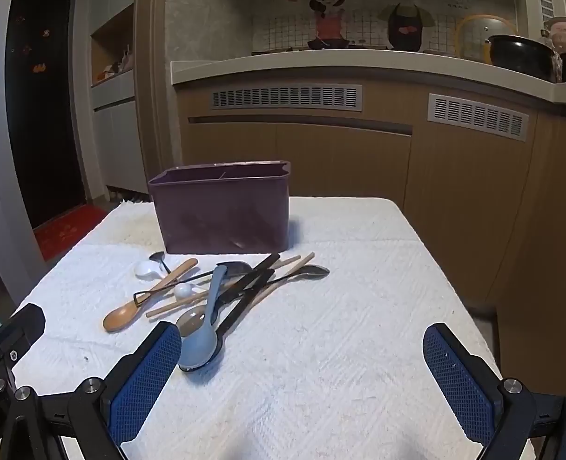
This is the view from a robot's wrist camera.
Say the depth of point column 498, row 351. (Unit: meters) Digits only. 0.692
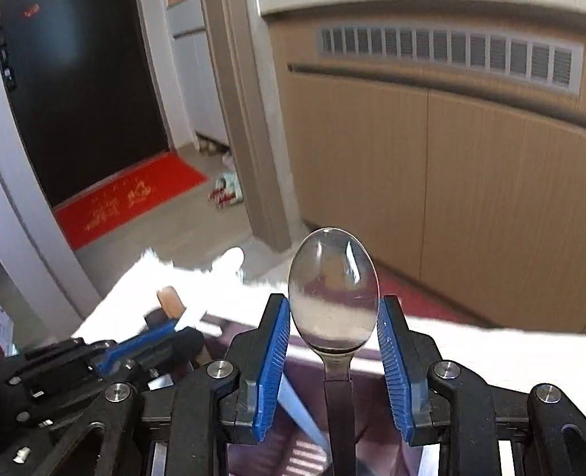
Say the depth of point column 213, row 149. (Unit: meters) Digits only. 2.098
